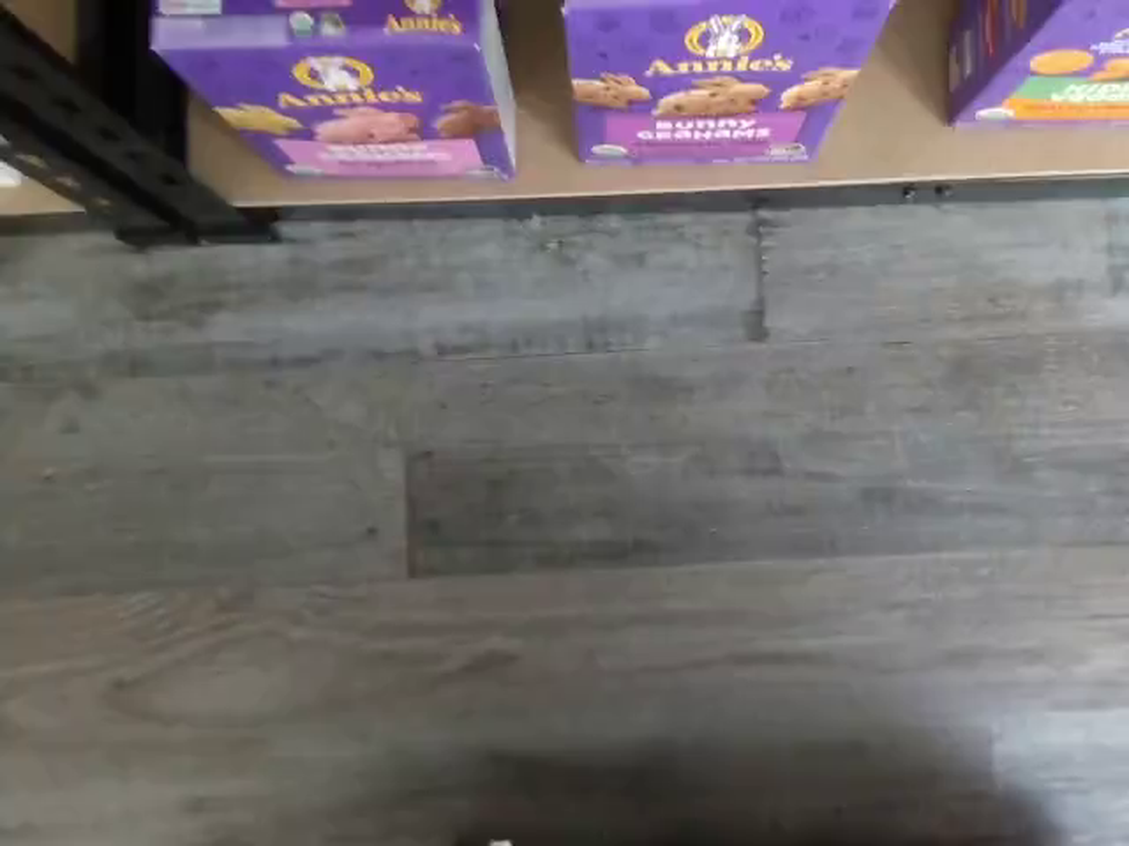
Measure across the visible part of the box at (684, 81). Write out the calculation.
Real span: about 13.6 cm
Endpoints: (572, 81), (852, 81)
Span in pixels = 852 - 572 = 280 px
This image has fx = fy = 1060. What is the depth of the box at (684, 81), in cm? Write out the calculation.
Depth = focal length * real span / span in pixels = 1060 * 13.6 / 280 = 51.5 cm
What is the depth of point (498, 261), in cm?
71.1
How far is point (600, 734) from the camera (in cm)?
67.9
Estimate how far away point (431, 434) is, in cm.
70.1
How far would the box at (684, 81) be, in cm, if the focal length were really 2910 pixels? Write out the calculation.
Depth = focal length * real span / span in pixels = 2910 * 13.6 / 280 = 141.3 cm
